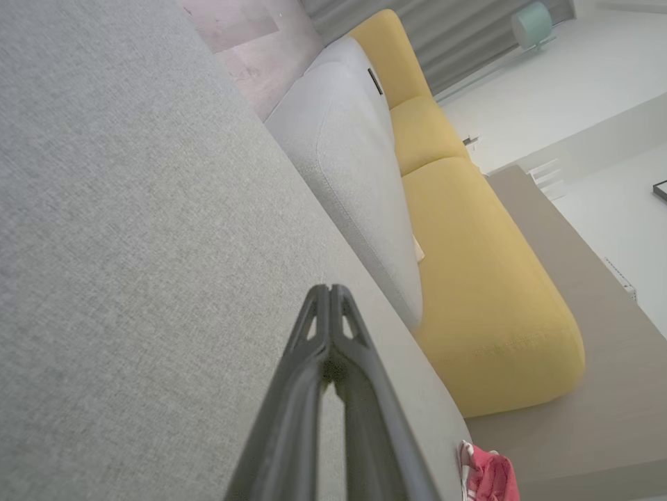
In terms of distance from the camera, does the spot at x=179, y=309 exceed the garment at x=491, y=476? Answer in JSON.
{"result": false}
